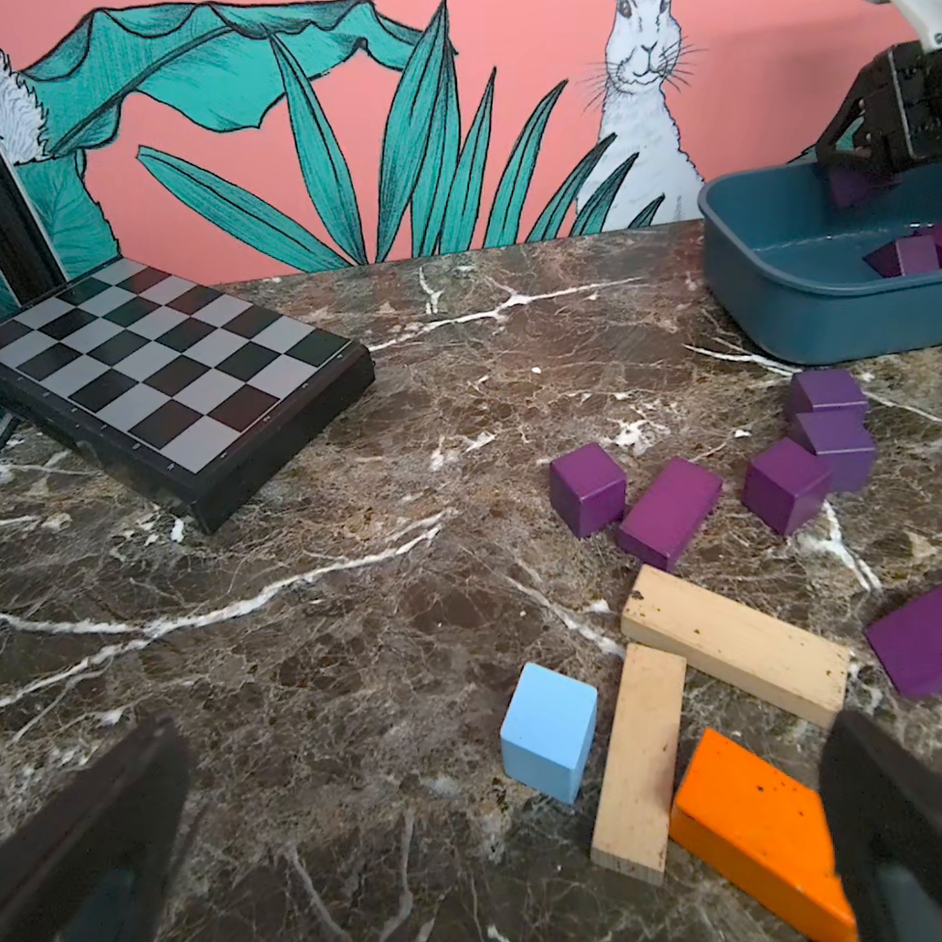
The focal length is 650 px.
If a left-to-right scan line sweeps across the photo, does it pass the gripper after or before the orange block at 744,815?
(A) after
(B) before
B
Which edge should a side-to-side scan start from, right or left, if the light blue cube at 557,702 is meant to come after the orange block at 744,815?
(A) right
(B) left
A
Which side of the frame should the arm head for if it wants to avoid the dark blue storage bin at 796,284: left or right?
(A) right
(B) left
B
